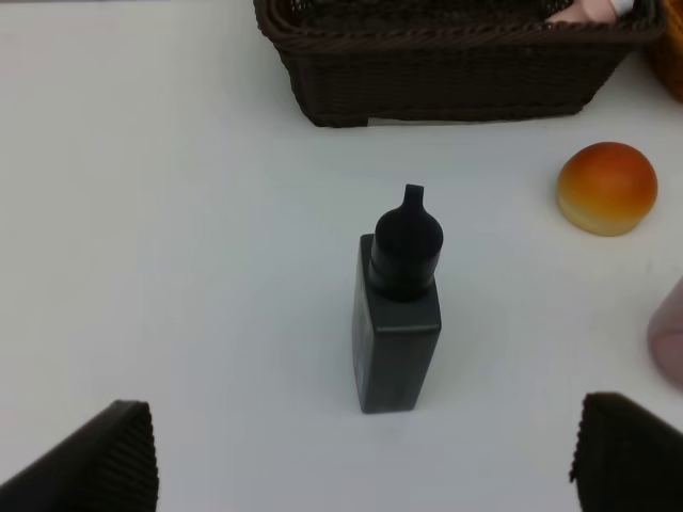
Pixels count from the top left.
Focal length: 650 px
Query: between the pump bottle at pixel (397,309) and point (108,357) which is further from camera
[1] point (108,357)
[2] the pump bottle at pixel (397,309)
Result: 1
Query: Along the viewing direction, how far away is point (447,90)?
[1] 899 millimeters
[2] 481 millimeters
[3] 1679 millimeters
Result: 2
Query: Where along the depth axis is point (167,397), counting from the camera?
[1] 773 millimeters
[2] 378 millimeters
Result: 2
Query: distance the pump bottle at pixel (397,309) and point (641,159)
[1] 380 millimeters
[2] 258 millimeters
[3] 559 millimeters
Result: 2
